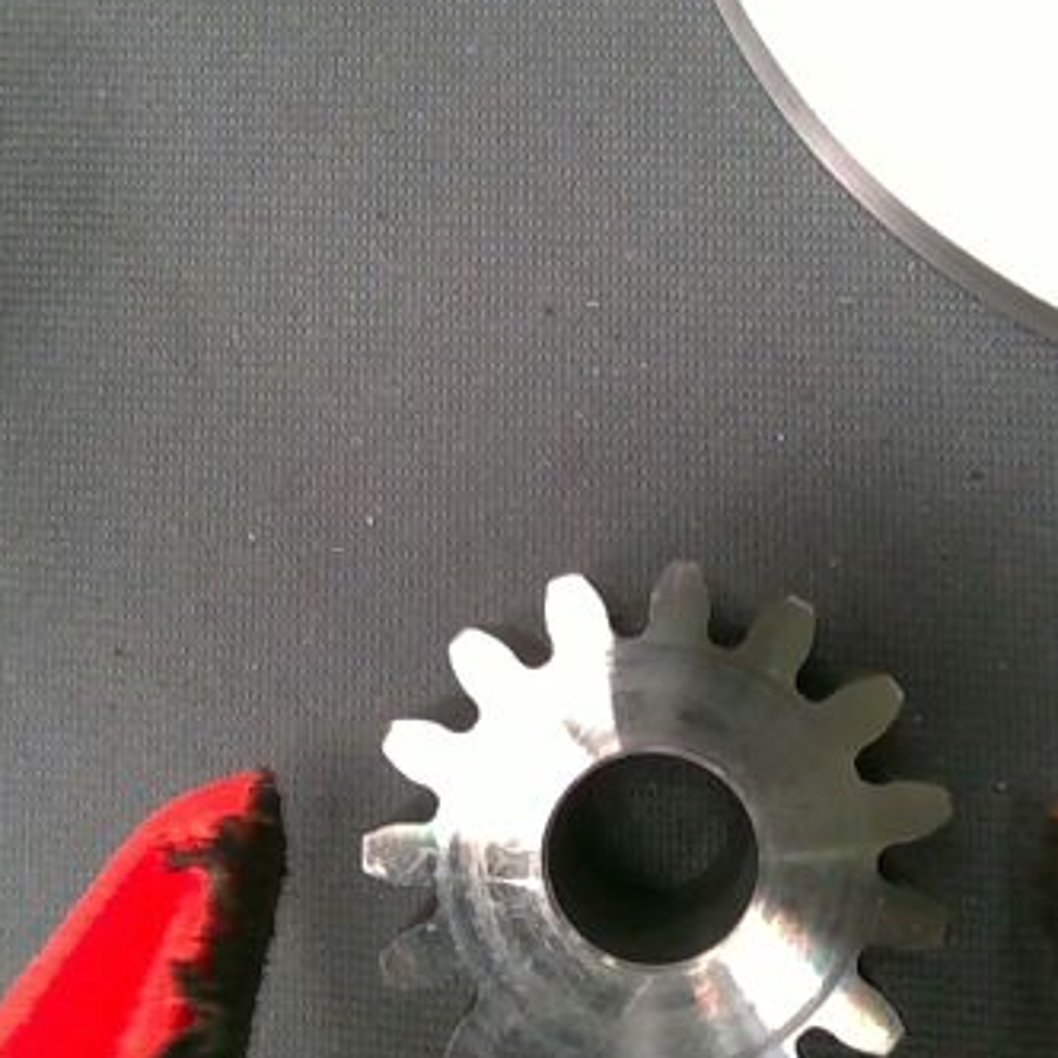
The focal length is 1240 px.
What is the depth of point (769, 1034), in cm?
8.3
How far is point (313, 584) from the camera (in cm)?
11.4
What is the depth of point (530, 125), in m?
0.116
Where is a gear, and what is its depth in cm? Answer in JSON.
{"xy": [661, 992], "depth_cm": 8.4}
